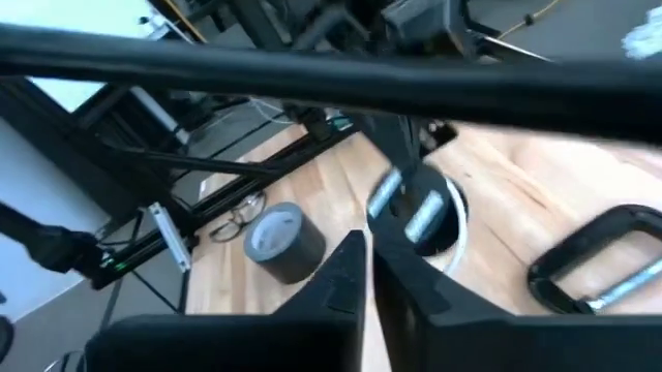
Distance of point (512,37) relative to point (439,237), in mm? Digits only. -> 2266
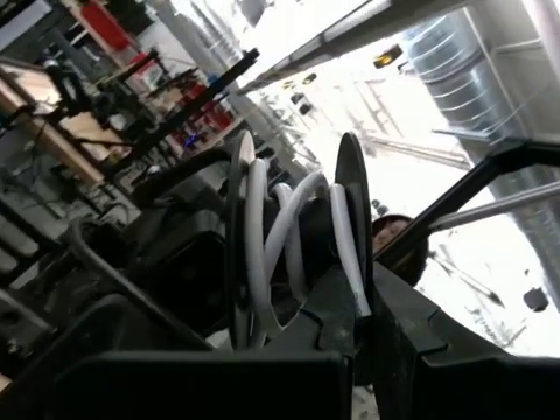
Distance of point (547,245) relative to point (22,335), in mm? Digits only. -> 3375
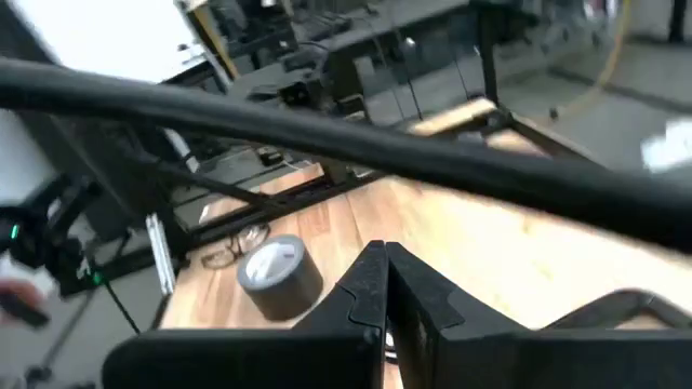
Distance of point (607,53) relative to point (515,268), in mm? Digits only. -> 3188
